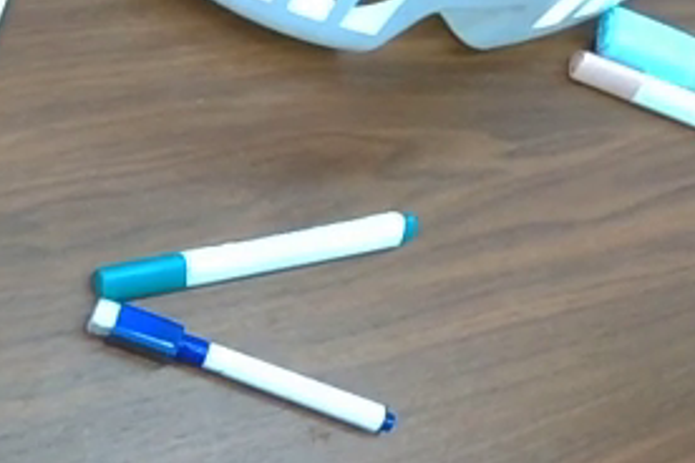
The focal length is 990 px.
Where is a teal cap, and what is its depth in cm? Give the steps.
Pixel: (142, 278)
Edge pixels: (94, 286), (184, 271)
Span in the image = √((184 − 94)² + (286 − 271)²) = 91 px
True span ≈ 3.1 cm
Distance from the camera = focal length × true span ÷ span in the image = 990 × 3.1 ÷ 91 = 33.7 cm
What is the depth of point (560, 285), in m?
0.390
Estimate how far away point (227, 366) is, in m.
0.332
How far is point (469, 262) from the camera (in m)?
0.380
